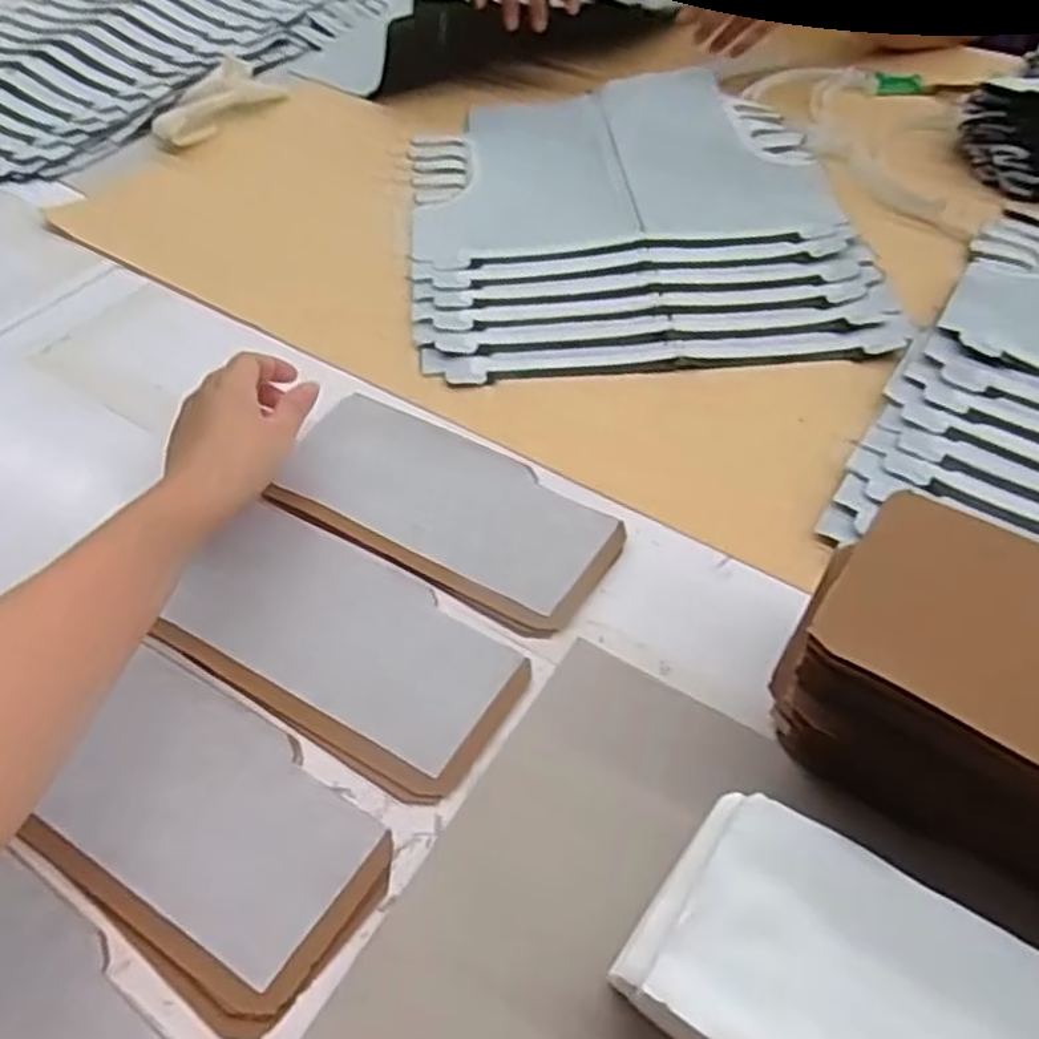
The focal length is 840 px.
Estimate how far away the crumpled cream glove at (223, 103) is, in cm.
86.8
